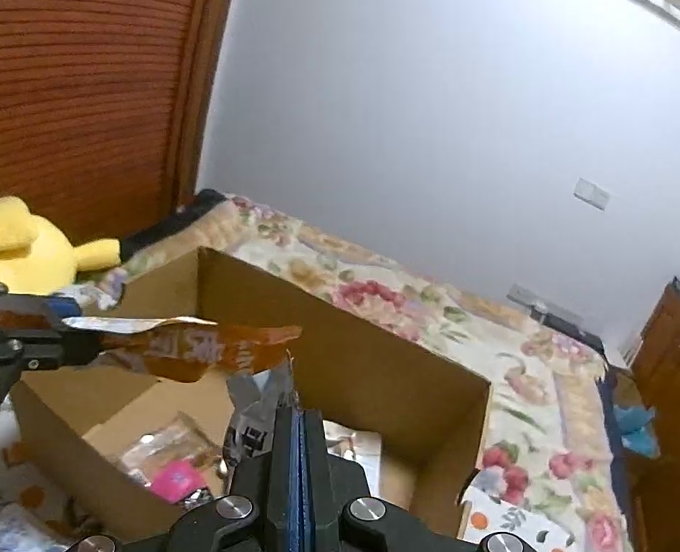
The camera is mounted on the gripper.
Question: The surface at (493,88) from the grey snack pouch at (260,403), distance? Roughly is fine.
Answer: 199 centimetres.

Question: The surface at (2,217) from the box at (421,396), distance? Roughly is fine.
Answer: 70 centimetres.

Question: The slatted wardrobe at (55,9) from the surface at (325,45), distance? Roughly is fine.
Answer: 149 centimetres.

